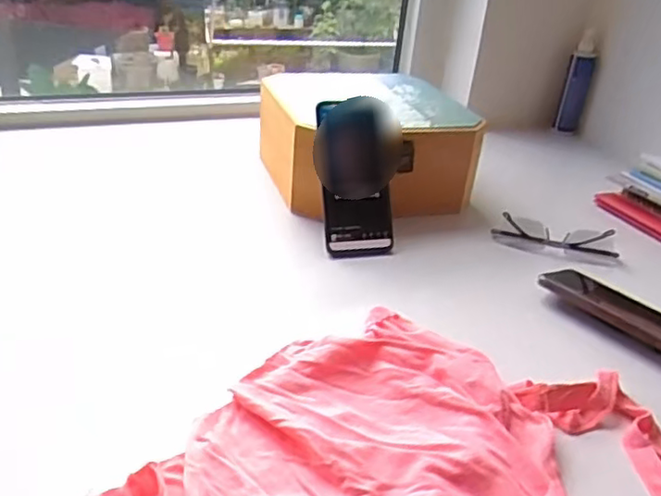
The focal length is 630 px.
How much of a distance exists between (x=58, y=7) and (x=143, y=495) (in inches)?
60.35

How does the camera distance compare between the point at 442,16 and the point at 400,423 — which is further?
the point at 442,16

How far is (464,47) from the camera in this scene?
3.547ft

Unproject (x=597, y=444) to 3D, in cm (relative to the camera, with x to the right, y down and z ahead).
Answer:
(19.4, 14.3, 45.9)

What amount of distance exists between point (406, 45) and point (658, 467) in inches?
34.58

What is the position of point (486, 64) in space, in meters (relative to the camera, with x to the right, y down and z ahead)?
(0.306, -0.360, 1.243)

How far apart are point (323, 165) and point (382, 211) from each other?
0.082 metres

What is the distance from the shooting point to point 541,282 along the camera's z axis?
0.634 m

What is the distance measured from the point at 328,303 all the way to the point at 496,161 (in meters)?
0.637

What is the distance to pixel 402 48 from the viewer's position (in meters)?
1.158

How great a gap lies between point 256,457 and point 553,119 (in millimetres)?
959

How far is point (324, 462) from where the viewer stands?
0.414 meters

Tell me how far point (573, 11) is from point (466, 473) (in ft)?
3.053

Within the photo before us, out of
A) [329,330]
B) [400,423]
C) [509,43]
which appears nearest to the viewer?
[400,423]

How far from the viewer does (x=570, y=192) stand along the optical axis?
3.948 ft

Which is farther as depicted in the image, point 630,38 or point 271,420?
point 630,38

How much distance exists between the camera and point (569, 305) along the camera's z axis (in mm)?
621

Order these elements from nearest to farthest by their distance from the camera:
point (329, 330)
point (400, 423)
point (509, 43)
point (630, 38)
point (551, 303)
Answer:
point (400, 423), point (551, 303), point (329, 330), point (630, 38), point (509, 43)

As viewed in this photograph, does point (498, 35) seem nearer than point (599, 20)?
No

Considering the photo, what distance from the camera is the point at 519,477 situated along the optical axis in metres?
0.408

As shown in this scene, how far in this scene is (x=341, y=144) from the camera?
67.7 centimetres

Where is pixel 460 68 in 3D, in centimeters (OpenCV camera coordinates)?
(22.5, -31.2, 109.8)

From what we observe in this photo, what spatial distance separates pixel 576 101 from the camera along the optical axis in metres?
1.108
